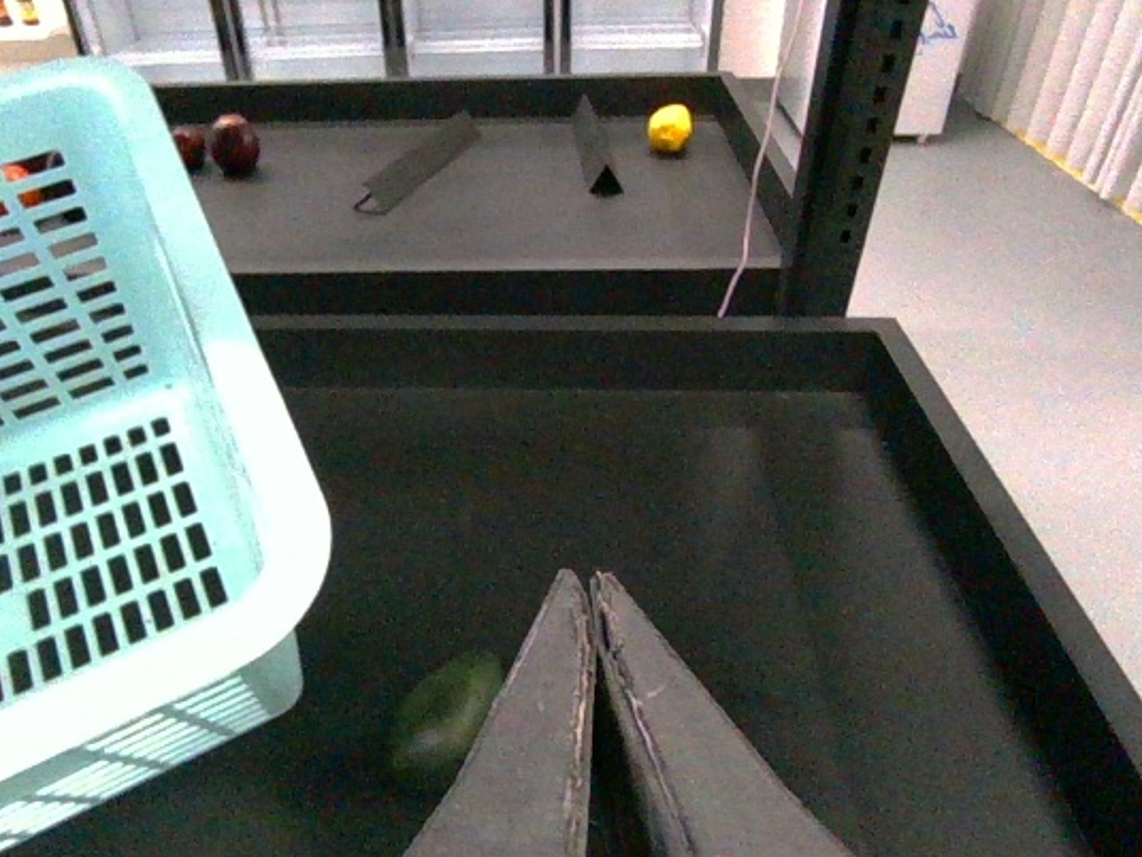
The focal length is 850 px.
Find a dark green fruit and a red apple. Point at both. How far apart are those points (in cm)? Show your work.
Dark green fruit: pixel (437, 723), depth ~ 48.8 cm
Red apple: pixel (233, 141), depth ~ 126.5 cm
Gap in the image plane ~ 69.7 cm
Depth gap = 126.5 - 48.8 = 77.7 cm
Straight-line distance = sqrt(gap in the image plane**2 + depth gap**2) = sqrt(69.7**2 + 77.7**2) = 104.4 cm
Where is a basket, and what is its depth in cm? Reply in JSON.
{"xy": [82, 531], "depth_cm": 44.7}
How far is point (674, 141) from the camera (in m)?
1.311
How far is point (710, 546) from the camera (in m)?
0.664
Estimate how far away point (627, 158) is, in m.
1.310
